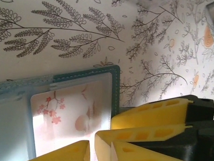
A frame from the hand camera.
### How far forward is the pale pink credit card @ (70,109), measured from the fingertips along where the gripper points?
1.6 in

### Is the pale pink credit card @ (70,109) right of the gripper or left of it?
left

